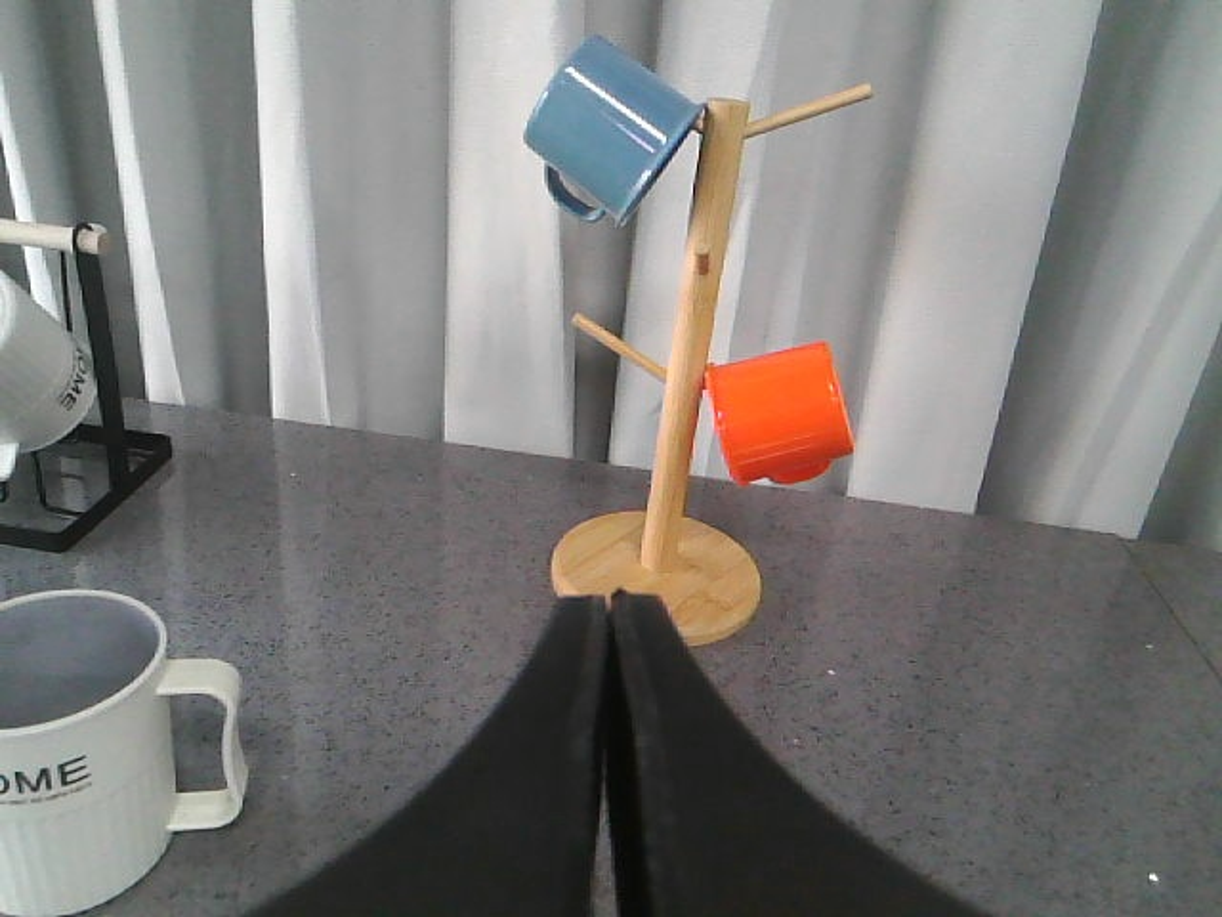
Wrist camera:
I'm curious how wide the orange mug is.

6.7 cm

Test: the cup located at [608, 125] width greater than 13 cm?

no

Please report the distance between the lens and the cup located at [608, 125].

44.9 cm

